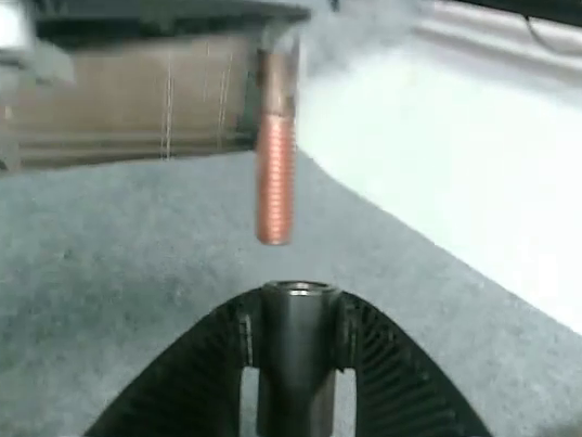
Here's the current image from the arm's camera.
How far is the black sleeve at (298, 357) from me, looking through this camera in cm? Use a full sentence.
The black sleeve at (298, 357) appears at a camera distance of 11.6 cm.
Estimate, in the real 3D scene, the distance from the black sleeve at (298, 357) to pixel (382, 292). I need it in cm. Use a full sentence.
Going straight from the black sleeve at (298, 357) to pixel (382, 292) covers 38.0 cm.
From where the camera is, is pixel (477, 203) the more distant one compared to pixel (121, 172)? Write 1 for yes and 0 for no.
0
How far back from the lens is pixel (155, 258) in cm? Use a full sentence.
The distance between the lens and pixel (155, 258) is 48.3 cm.
